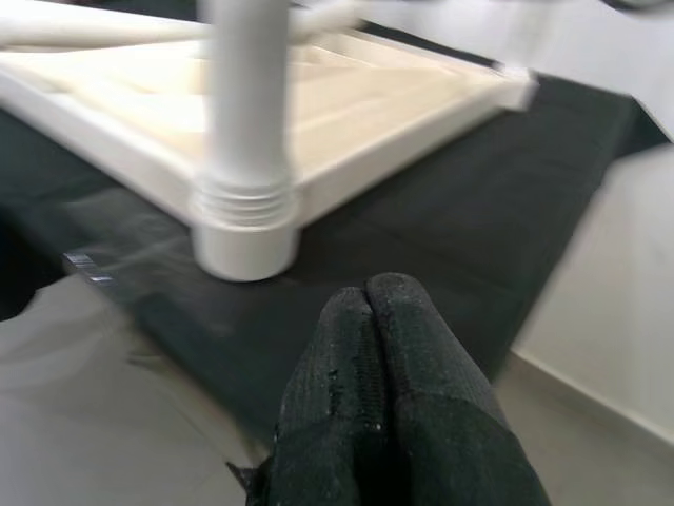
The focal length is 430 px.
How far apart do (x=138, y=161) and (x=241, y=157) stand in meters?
0.115

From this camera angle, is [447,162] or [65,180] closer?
[65,180]

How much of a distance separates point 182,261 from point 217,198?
6.2cm

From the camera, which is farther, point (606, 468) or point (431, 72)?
point (606, 468)

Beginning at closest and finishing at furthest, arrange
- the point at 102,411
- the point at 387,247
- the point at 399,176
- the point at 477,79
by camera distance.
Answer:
the point at 387,247 → the point at 399,176 → the point at 477,79 → the point at 102,411

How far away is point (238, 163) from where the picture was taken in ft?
0.636

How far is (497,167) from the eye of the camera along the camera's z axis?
41.5 cm

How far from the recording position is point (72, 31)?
35.3 cm

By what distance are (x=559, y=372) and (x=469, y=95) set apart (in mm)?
696

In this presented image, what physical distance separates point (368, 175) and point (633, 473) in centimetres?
95.7

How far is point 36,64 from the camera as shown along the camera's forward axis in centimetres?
33.1

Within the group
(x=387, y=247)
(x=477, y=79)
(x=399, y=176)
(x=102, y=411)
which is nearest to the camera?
(x=387, y=247)

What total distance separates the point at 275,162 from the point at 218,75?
0.149 feet

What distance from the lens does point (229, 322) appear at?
0.696ft

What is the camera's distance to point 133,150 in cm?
26.7

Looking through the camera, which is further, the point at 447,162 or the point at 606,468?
the point at 606,468

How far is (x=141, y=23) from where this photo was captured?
38.7 cm

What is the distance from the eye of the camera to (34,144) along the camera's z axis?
0.319 metres

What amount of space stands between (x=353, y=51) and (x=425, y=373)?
0.574m

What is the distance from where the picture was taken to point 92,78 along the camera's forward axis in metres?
0.341

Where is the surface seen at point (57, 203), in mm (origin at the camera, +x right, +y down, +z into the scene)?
(-182, -32, 273)

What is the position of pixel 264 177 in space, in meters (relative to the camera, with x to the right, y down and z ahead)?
(-0.035, -0.036, 0.203)

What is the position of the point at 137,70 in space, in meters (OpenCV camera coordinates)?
(-0.172, -0.157, 0.361)
